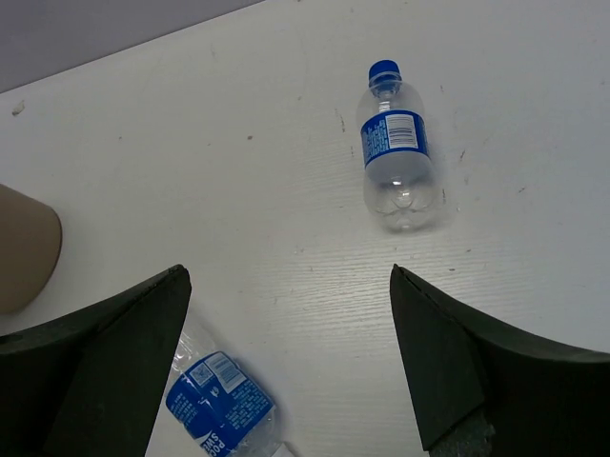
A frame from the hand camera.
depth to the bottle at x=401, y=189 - 35.2 centimetres
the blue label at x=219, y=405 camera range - 29.0 centimetres
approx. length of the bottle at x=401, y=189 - 16.4 centimetres
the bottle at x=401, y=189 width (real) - 5.4 centimetres
